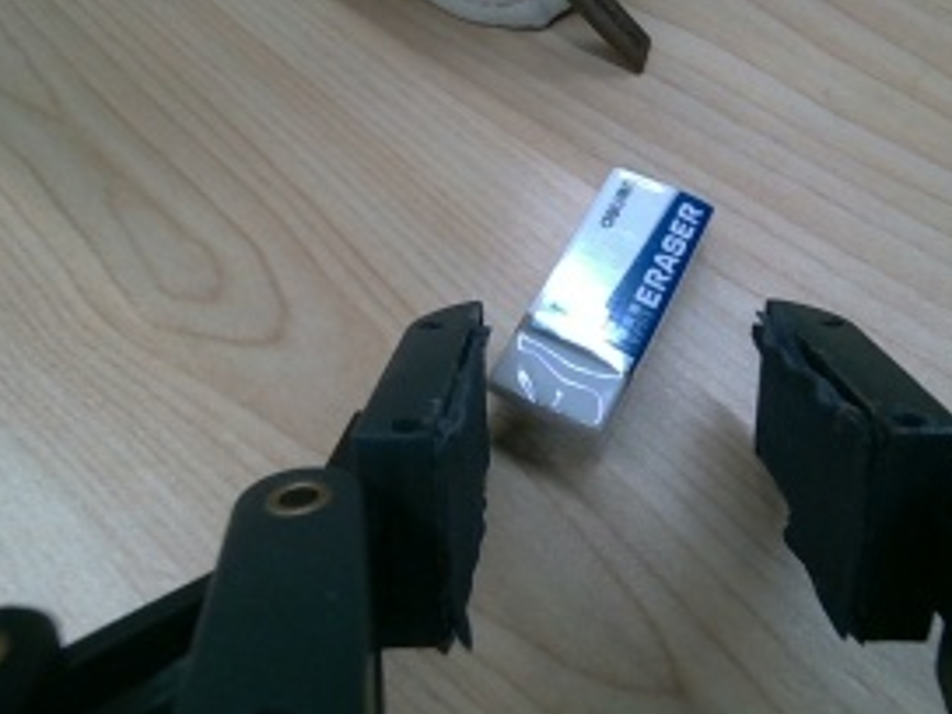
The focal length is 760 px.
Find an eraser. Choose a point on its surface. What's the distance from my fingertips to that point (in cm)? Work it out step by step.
Where the fingertips would meet: at (622, 351), depth ≈ 11.2 cm
Eraser: at (575, 348), depth ≈ 9.0 cm
Forward = object depth − fingertip depth = 9.0 − 11.2 = -2.2 cm
Right of the fingertips ≈ -0.7 cm
Down from the fingertips ≈ -0.2 cm
Total distance = √(forward² + right² + down²) = √((-2.2)² + (-0.7)² + (-0.2)²) = 2.3 cm
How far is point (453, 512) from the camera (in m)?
0.069
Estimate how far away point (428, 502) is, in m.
0.065
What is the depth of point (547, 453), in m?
0.111
